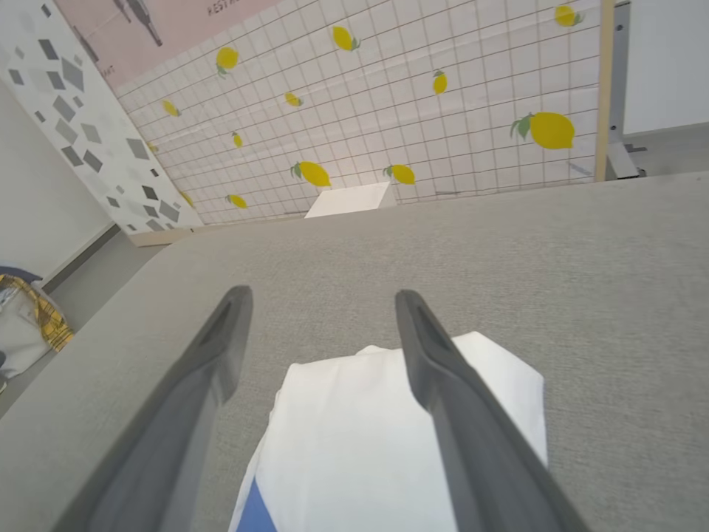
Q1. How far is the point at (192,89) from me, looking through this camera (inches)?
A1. It's about 38 inches away.

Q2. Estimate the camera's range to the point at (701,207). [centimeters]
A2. Close to 31 centimeters.

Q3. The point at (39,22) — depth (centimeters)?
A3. 96 centimeters or so.

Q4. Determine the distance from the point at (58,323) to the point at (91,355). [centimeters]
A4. approx 111 centimeters

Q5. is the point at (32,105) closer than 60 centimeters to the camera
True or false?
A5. False

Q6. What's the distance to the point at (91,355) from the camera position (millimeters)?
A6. It's 438 millimeters away.

